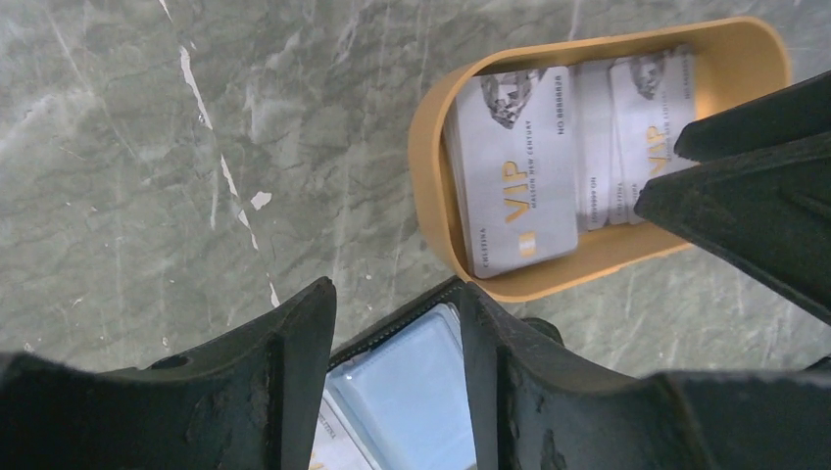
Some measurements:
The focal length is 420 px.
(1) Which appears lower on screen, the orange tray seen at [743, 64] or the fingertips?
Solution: In the 2D image, the fingertips appear lower than the orange tray seen at [743, 64].
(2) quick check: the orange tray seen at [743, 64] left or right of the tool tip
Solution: I'm going with right.
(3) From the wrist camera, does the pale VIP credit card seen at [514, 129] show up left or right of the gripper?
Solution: The answer is right.
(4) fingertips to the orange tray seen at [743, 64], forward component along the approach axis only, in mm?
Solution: Approx. 123 mm.
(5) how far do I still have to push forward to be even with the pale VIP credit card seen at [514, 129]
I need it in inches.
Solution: 2.7 in along the approach axis.
